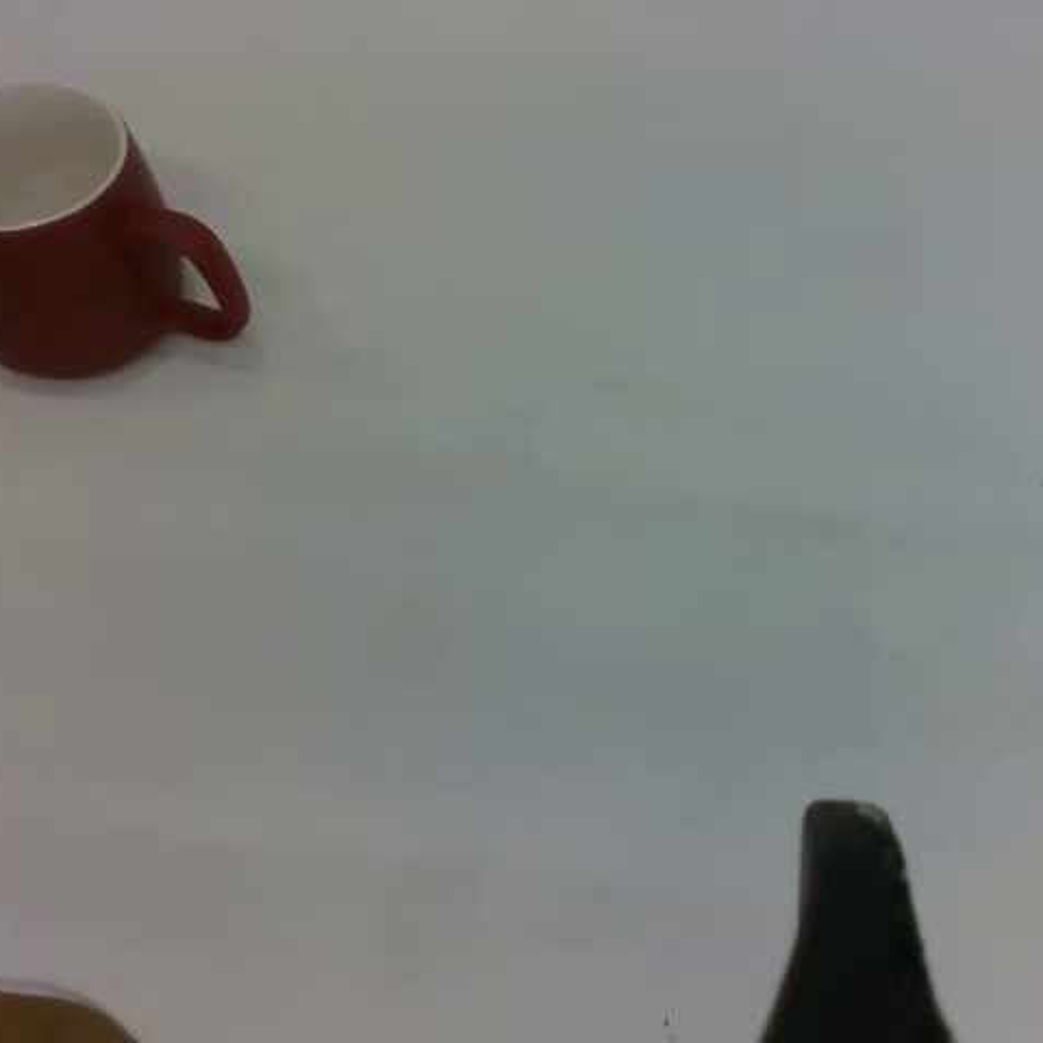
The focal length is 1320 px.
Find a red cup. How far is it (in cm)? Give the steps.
Pixel: (68, 248)
Opposite edges: (99, 103), (99, 372)
Apparent span = 372 - 103 = 269 px
True span: about 10.6 cm
Distance = focal length * true span / apparent span = 1320 * 10.6 / 269 = 52.0 cm
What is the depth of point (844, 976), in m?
0.095
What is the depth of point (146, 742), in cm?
47.8
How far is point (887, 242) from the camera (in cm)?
63.0
